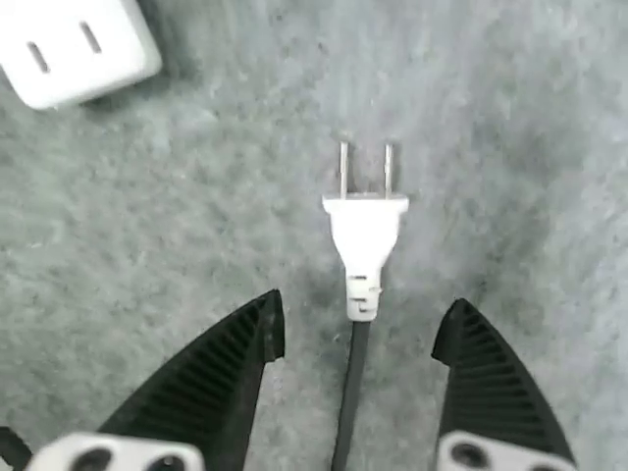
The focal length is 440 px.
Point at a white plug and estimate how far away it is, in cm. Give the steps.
Pixel: (365, 218)
Edge pixels: (331, 220), (397, 240)
Apparent size = sqrt((397 - 331)**2 + (240 - 220)**2) = 69 px
True size ~ 2.2 cm
Distance = focal length * true size / apparent size = 440 * 2.2 / 69 = 14.0 cm
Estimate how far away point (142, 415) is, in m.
0.083
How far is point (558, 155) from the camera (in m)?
0.146
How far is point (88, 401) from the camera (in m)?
0.152
